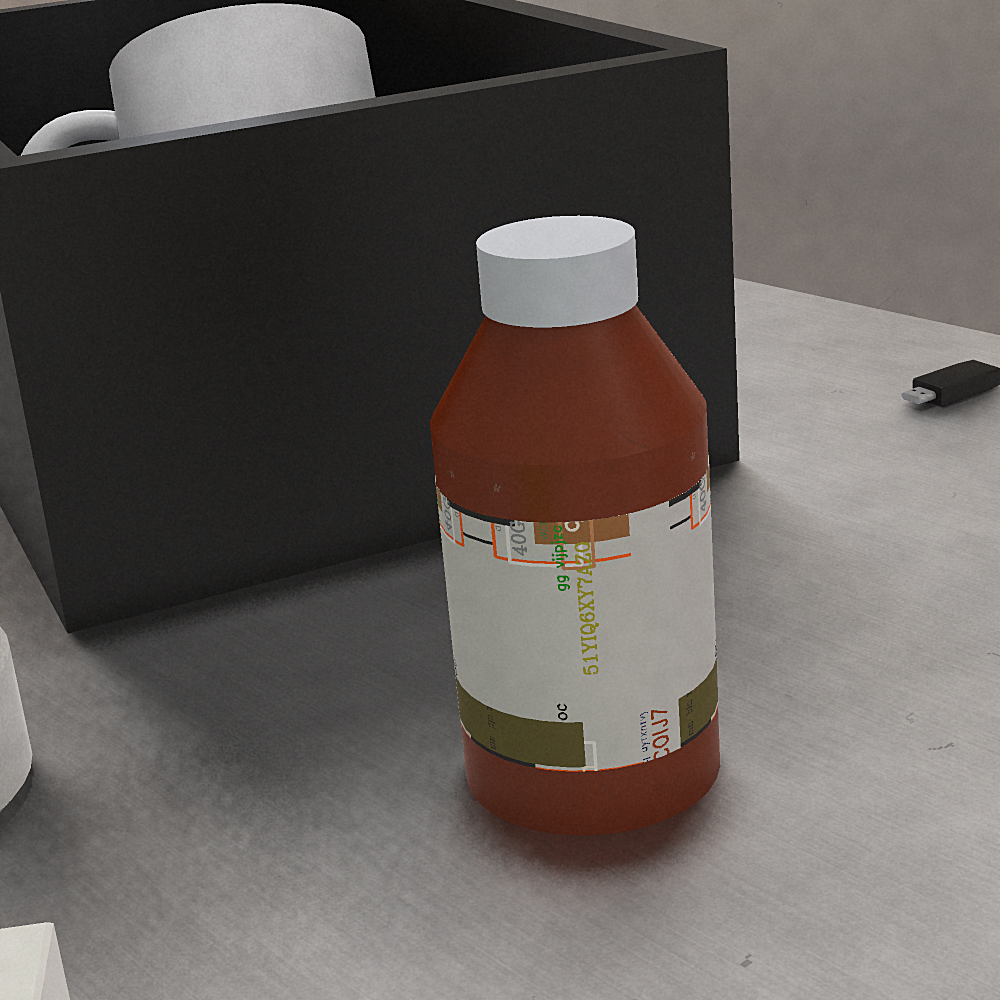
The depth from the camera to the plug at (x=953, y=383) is 56 centimetres.
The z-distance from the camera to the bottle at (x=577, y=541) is 34 centimetres.
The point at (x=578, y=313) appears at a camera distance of 33 centimetres.
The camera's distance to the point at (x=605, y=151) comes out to 48 centimetres.
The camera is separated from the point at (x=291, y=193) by 45 centimetres.
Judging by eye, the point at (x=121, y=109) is 58 centimetres from the camera.
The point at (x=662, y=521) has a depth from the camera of 34 centimetres.
